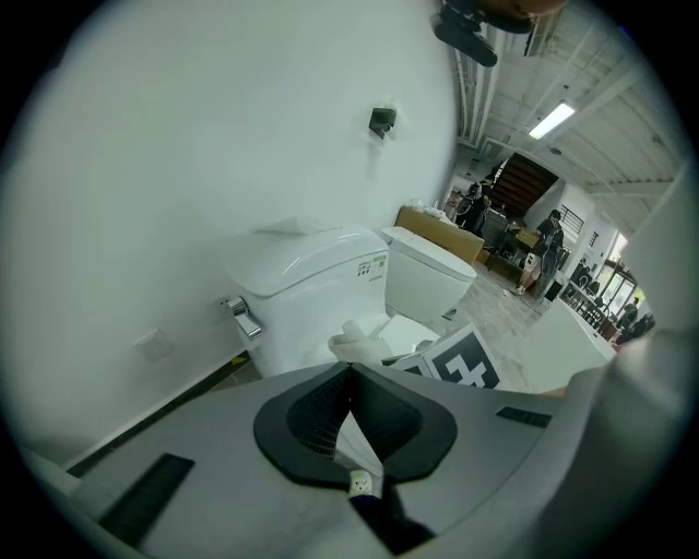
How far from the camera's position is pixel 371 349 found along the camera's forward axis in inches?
9.85

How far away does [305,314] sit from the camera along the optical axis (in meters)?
0.280

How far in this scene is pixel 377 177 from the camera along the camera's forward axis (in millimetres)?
893

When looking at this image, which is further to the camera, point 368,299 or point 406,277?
point 406,277

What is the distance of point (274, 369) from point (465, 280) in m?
1.057

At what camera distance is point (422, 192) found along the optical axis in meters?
1.974

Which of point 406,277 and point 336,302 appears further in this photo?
point 406,277

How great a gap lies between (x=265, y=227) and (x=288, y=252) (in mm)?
93

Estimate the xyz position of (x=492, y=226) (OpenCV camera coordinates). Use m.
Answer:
(3.326, -1.212, 3.056)

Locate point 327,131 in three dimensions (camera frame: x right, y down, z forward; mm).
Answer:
(-81, -526, 471)

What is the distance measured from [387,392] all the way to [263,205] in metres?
0.539

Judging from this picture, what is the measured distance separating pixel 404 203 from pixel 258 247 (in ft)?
5.380

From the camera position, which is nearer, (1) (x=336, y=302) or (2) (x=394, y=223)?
(1) (x=336, y=302)

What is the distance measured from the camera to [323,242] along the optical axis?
27.5cm

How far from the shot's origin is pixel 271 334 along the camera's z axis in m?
0.227

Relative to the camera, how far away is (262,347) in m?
0.239

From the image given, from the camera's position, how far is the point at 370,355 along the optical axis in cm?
24.6
